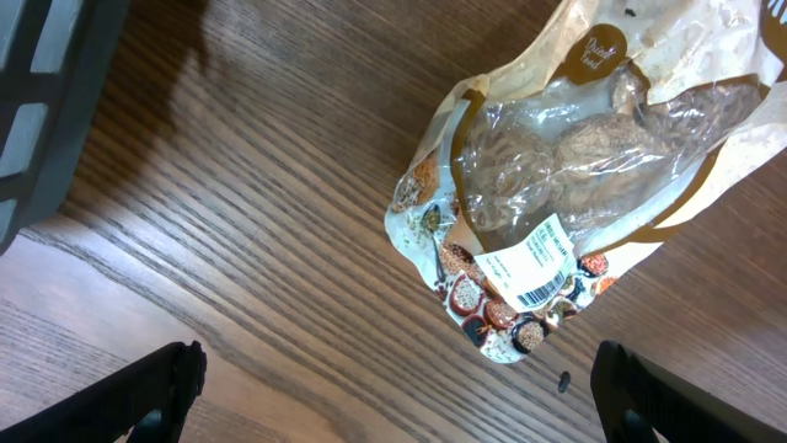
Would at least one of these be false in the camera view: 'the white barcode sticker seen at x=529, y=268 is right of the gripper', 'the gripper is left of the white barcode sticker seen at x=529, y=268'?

no

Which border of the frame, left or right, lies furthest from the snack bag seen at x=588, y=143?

left

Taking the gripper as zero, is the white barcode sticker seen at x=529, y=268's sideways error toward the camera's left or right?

right

